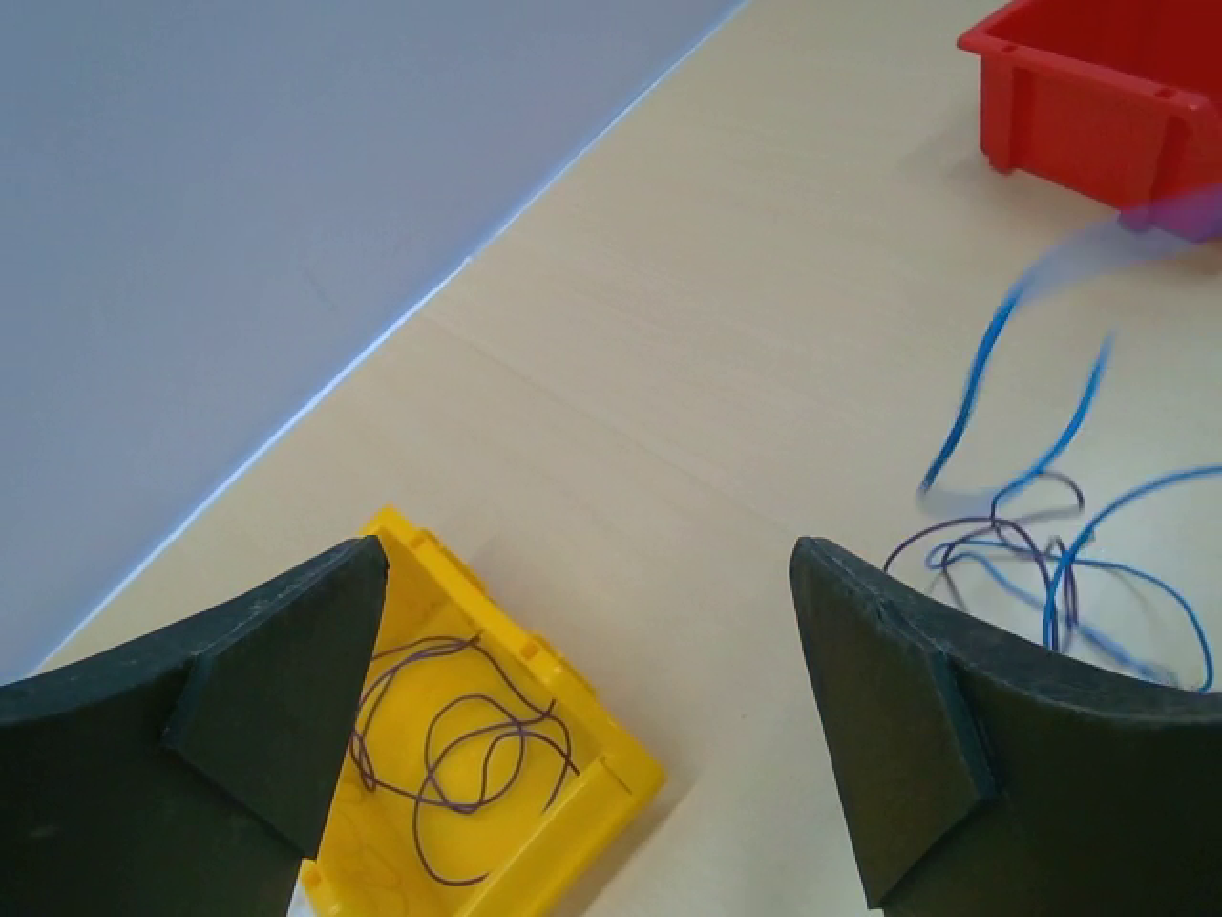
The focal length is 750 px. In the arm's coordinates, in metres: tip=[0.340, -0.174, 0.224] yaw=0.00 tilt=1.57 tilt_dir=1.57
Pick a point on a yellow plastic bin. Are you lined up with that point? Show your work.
Yellow plastic bin: pixel (482, 854)
Spot straight below the gripper: (790, 810)
Error right in the image ≈ -0.136 m
Error up in the image ≈ -0.008 m
Image right, in the arm's axes = (cos(yaw), sin(yaw)) = (cos(0.00), sin(0.00)) = (1.000, 0.000)
Image up, in the arm's axes = (-sin(yaw), cos(yaw)) = (0.000, 1.000)
Move = error right × image right + error up × image up = -0.136 × (1.000, 0.000) + (-0.008) × (0.000, 1.000) = (-0.136, -0.008) m
New position = tip + move = (0.340, -0.174) + (-0.136, -0.008) = (0.204, -0.182) m
Distance to move = √((-0.136)² + (-0.008)²) = 0.136 m
Lined up (within 0.02 m)? 0.136 ≥ 0.02, so no
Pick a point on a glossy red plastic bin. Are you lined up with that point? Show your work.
Glossy red plastic bin: pixel (1100, 90)
Spot straight below the gripper: (790, 810)
Error right in the image ≈ 0.213 m
Error up in the image ≈ 0.289 m
Image right, in the arm's axes = (cos(yaw), sin(yaw)) = (cos(0.00), sin(0.00)) = (1.000, 0.000)
Image up, in the arm's axes = (-sin(yaw), cos(yaw)) = (0.000, 1.000)
Move = error right × image right + error up × image up = 0.213 × (1.000, 0.000) + 0.289 × (0.000, 1.000) = (0.213, 0.289) m
New position = tip + move = (0.340, -0.174) + (0.213, 0.289) = (0.553, 0.115) m
Distance to move = √(0.213² + 0.289²) = 0.359 m
Lined up (within 0.02 m)? 0.359 ≥ 0.02, so no
